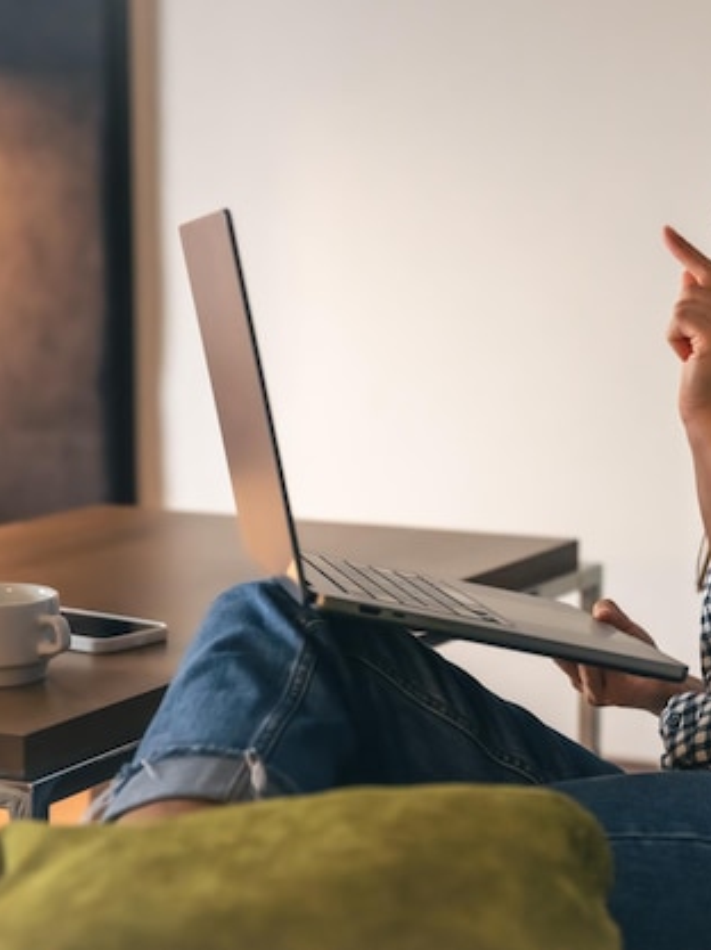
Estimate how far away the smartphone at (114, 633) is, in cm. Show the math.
Edges: (61, 615), (168, 630)
Real span parallel to the image plane ≈ 9.7 cm
Span in the image = √((168 − 61)² + (630 − 615)²) = 108 px
Focal length ≈ 1840 px
Distance from the camera = focal length × real span / span in the image = 1840 × 9.7 / 108 = 165.3 cm
